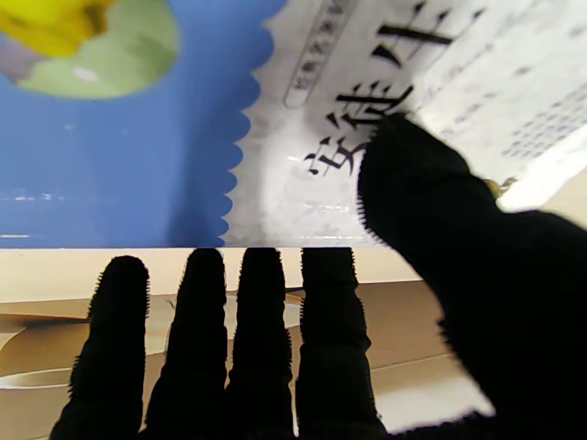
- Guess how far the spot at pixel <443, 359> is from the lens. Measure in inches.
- Roughly 15.7 inches
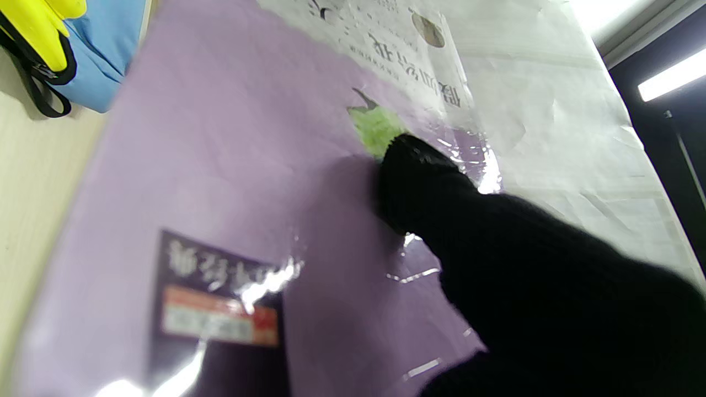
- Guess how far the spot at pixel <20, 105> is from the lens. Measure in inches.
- Roughly 10.3 inches
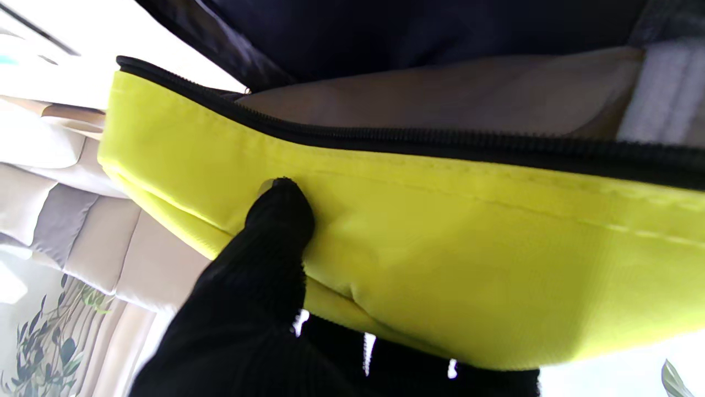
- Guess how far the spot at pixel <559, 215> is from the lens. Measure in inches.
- Roughly 2.9 inches
